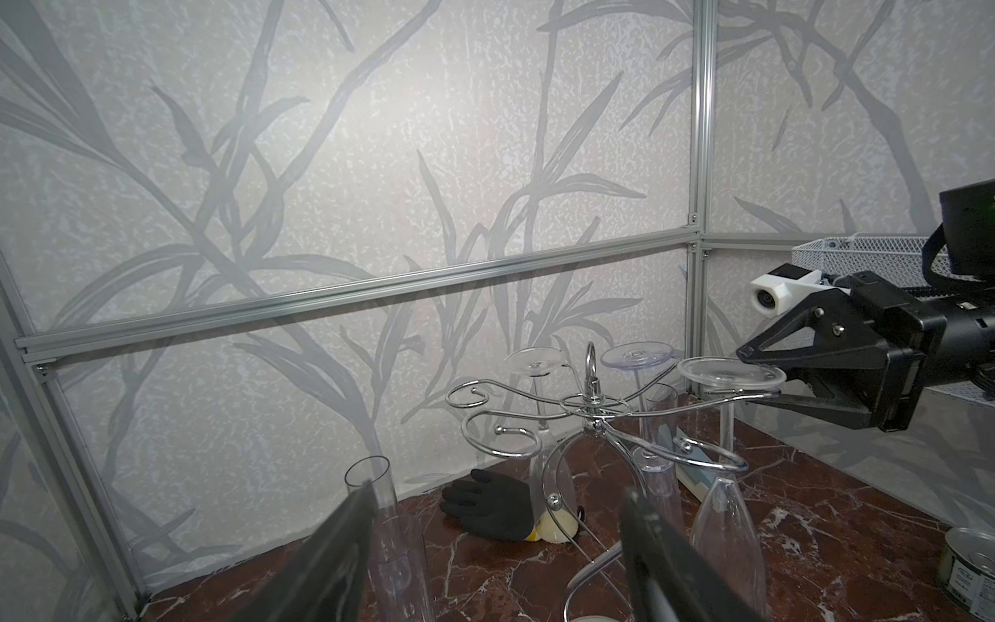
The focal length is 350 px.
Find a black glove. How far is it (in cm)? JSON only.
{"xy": [488, 502], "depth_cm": 59.4}
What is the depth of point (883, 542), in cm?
48.4
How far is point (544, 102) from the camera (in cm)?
67.7
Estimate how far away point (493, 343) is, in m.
0.732
